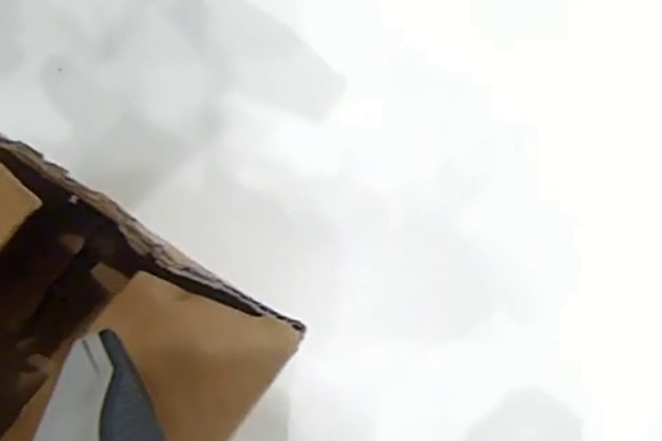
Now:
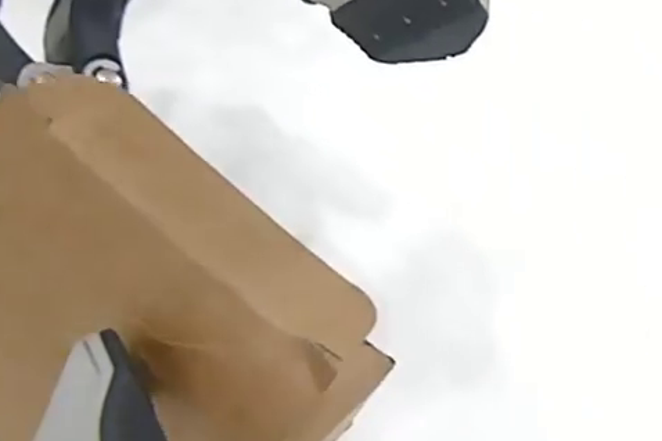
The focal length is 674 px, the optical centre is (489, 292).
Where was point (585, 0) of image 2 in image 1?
out of view
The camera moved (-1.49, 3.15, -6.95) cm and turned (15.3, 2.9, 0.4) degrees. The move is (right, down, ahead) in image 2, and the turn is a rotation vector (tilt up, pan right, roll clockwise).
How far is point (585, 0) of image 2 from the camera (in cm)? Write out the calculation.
In image 1: out of view, so can't triangulate
Estimated depth: about 39.7 cm
